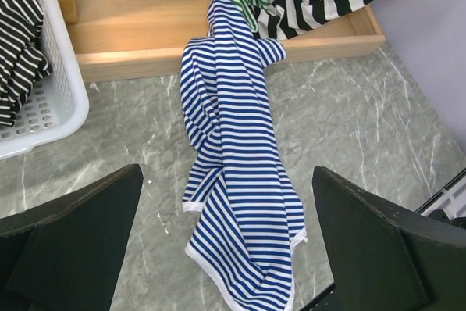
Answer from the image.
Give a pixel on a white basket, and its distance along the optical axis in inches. (59,102), 15.5 inches
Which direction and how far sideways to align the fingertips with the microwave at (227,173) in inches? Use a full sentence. The camera can't see the microwave from here.
